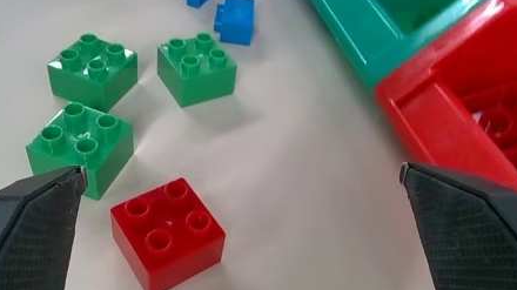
> Would the green stud-topped block seen at (84,136) survive a crop that discards the left half of the image?
No.
> If I put my fingers on the right side of the green stud-topped block seen at (84,136), from the camera's view, are they between the green stud-topped block seen at (84,136) and the blue block seen at (235,14)?
Yes.
